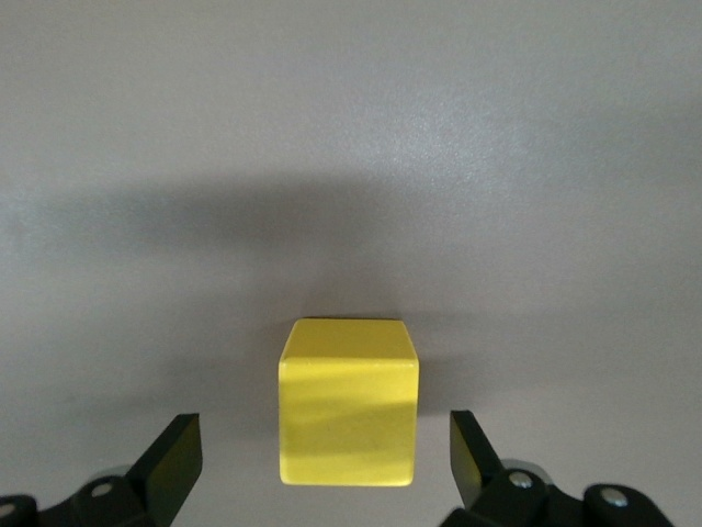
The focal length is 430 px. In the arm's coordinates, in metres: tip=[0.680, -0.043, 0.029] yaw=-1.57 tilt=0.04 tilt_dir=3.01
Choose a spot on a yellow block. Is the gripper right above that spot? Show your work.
Yellow block: at (349, 401)
Going straight down, the gripper lands at: (325, 419)
Error right in the picture: about 0.009 m
Error up in the picture: about 0.013 m
Picture right, in the arm's axes = (cos(yaw), sin(yaw)) = (cos(-1.57), sin(-1.57)) = (0.001, -1.000)
Picture up, in the arm's axes = (-sin(yaw), cos(yaw)) = (1.000, 0.001)
Move = error right * picture right + error up * picture up = 0.009 * (0.001, -1.000) + 0.013 * (1.000, 0.001) = (0.013, -0.009) m
Target = tip + move = (0.680, -0.043) + (0.013, -0.009) = (0.693, -0.052) m
Length of the move = sqrt(0.013^2 + (-0.009)^2) = 0.016 m
Lined up (within 0.02 m)? 0.016 < 0.02, so yes
